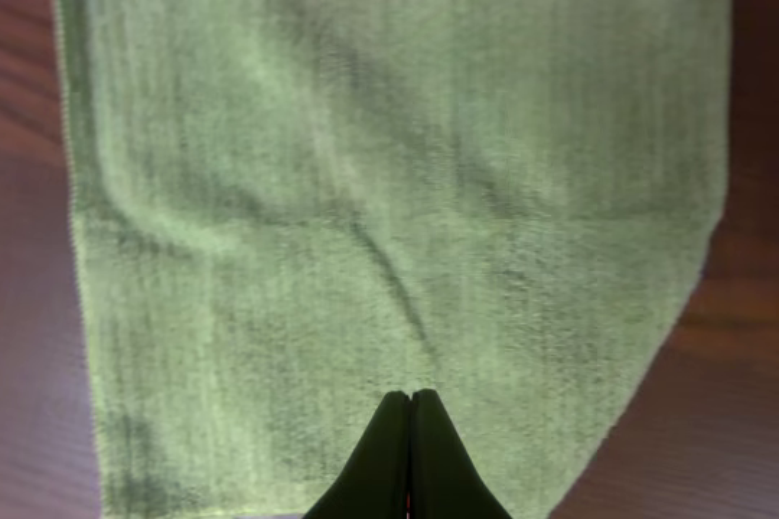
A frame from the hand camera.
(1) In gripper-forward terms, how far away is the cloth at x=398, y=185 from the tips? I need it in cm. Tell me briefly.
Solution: About 14.1 centimetres.
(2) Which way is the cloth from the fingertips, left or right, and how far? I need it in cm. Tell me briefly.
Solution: 0.5 centimetres left, more or less.
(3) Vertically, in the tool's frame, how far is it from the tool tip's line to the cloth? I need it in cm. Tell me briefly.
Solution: 1.1 centimetres up in the wrist view.
